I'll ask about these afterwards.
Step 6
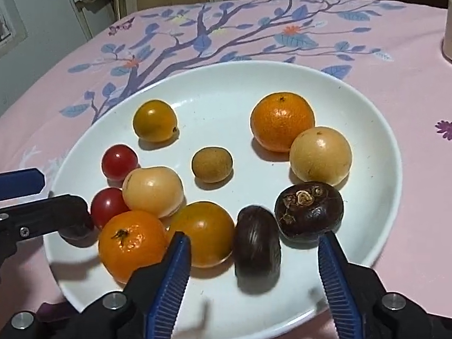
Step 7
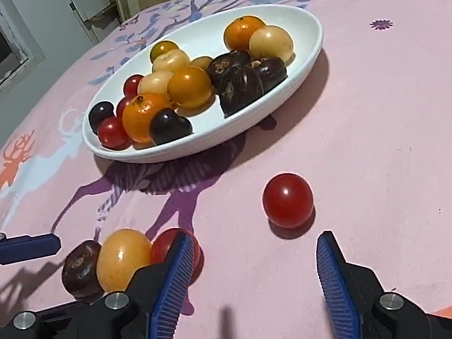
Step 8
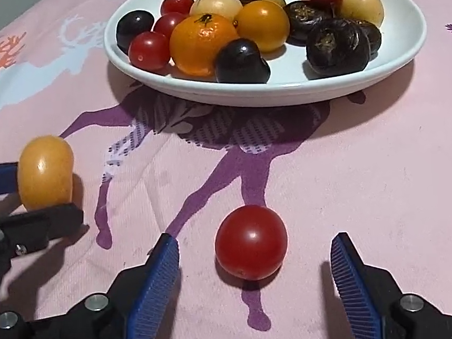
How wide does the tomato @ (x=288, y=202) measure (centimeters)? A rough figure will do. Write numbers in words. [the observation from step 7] three centimetres
